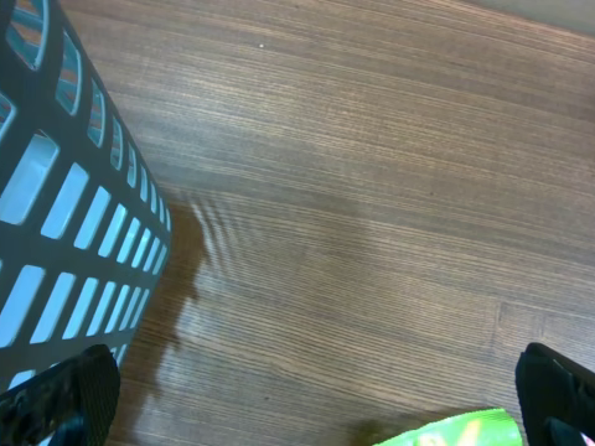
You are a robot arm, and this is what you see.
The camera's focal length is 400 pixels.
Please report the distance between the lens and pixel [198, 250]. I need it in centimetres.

Somewhere near 33.0 centimetres.

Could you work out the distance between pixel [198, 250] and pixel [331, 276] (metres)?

Around 0.109 metres, point to point.

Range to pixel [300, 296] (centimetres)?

Around 32.0 centimetres.

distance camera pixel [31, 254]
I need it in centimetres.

13.7 centimetres, roughly.

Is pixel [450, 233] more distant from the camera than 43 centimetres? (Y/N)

N.

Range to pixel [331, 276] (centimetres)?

Looks like 32.4 centimetres.

